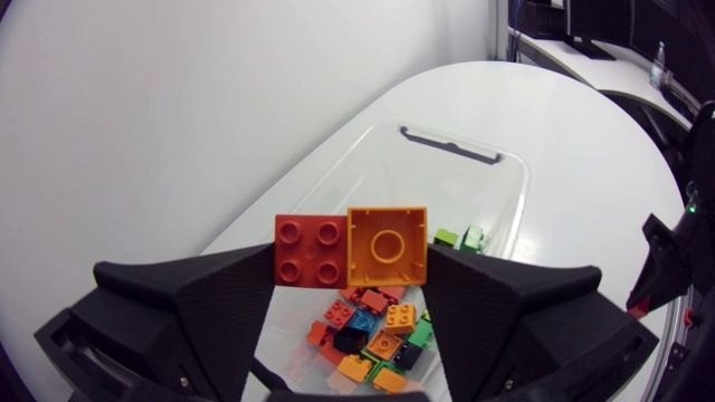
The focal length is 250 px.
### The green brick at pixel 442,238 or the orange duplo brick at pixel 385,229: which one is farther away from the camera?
the green brick

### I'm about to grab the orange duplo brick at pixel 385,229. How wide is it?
3.2 cm

